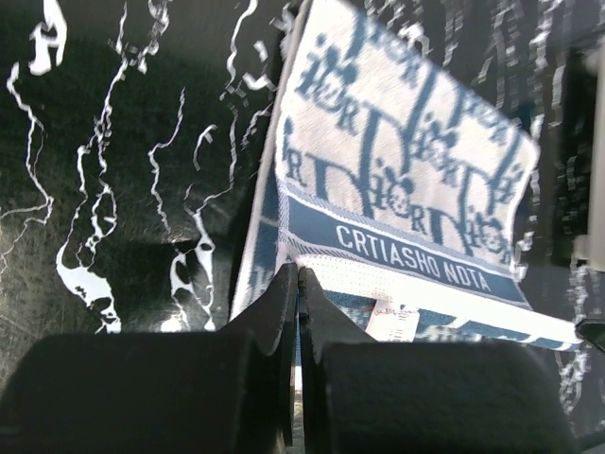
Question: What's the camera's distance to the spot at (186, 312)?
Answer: 211 millimetres

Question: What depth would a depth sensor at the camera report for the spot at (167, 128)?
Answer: 204 millimetres

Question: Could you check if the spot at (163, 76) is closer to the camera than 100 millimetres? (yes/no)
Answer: No

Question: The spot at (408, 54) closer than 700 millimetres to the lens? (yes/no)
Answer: Yes

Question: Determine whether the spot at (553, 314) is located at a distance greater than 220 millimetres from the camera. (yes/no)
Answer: Yes

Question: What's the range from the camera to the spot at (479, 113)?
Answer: 336 millimetres

